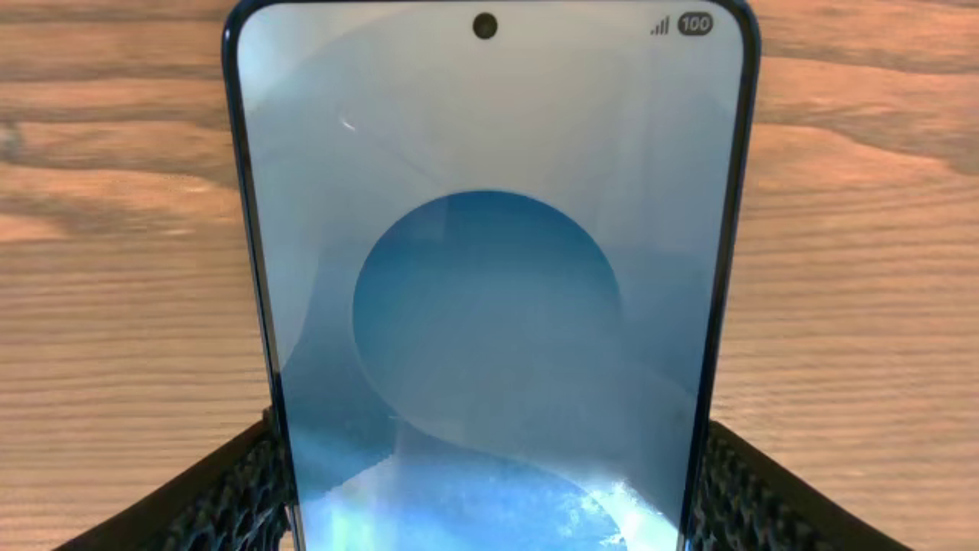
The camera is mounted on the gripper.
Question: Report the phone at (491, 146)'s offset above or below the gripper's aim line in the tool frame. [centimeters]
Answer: 5.7 up

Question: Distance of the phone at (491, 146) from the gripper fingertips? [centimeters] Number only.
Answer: 5.7

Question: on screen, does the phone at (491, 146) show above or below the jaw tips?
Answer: above

